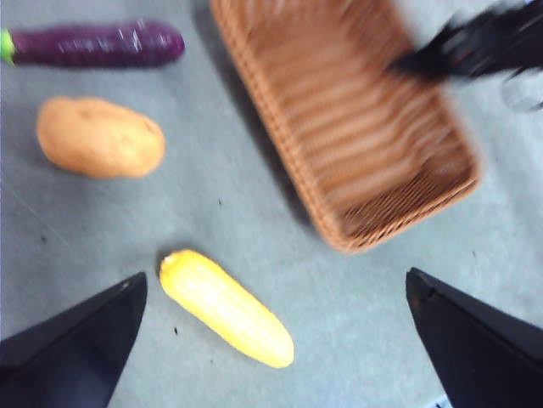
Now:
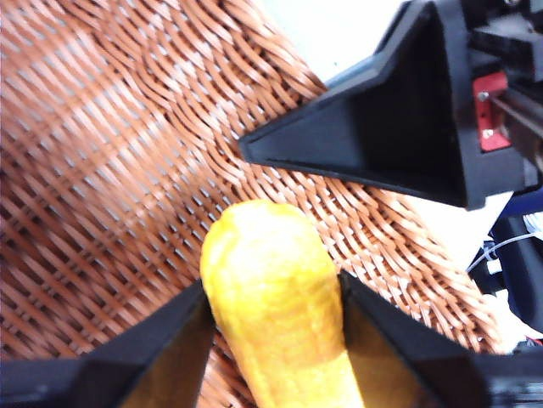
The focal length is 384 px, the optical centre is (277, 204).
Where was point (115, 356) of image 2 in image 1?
on the gripper
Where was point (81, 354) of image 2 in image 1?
on the gripper
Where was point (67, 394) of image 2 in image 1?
on the gripper
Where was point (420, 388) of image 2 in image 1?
on the gripper
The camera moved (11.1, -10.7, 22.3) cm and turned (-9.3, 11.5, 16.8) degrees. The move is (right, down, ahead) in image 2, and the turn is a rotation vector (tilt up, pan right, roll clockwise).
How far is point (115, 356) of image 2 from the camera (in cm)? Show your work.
Same point in image 1: it moves with the camera, so can't triangulate
Estimated depth ≈ 9.5 cm
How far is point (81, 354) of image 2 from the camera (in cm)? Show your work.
Same point in image 1: it moves with the camera, so can't triangulate
Estimated depth ≈ 8.2 cm
